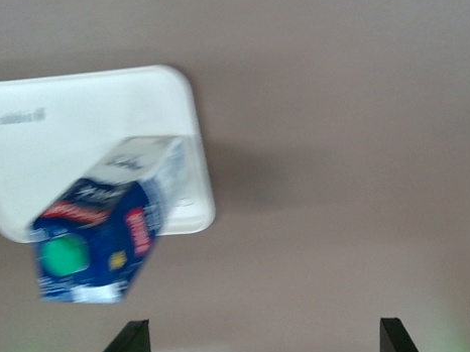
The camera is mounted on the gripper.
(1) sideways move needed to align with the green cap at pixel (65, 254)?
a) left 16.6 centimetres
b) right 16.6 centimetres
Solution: a) left 16.6 centimetres
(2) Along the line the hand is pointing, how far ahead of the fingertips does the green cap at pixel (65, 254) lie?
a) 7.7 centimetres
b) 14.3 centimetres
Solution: b) 14.3 centimetres
